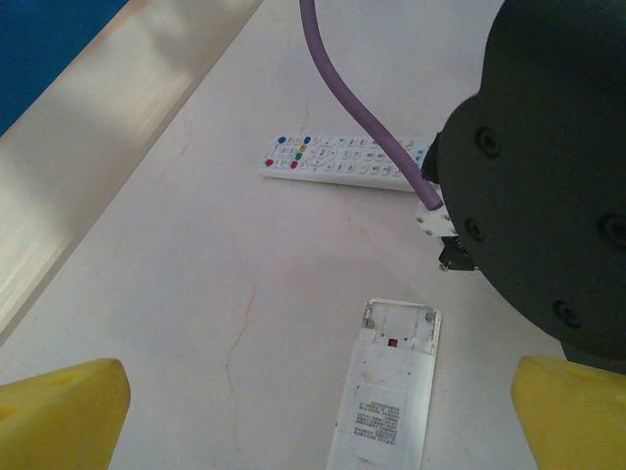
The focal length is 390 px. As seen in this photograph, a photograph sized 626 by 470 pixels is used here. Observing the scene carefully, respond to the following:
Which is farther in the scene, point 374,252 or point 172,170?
point 172,170

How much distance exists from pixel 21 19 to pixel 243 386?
0.446 m

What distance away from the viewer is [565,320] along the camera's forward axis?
80 millimetres

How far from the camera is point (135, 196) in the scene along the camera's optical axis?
19.03 inches

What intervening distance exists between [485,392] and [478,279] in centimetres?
7.5

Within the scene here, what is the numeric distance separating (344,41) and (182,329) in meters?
0.389

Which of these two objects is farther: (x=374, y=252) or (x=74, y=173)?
(x=74, y=173)

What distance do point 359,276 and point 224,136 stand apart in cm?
27.2

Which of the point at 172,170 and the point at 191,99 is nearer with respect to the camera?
the point at 172,170

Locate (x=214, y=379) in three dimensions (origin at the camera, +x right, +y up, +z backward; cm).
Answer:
(-8.0, -11.6, -30.8)

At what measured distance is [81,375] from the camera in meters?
0.081

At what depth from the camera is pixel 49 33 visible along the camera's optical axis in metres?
0.428

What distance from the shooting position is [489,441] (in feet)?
0.720

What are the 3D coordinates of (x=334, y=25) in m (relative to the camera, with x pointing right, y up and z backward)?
(0.027, 0.278, -0.510)

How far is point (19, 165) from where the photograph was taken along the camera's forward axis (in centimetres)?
43.0

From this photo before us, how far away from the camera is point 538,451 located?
85 mm

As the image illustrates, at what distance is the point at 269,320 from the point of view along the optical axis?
0.316 meters
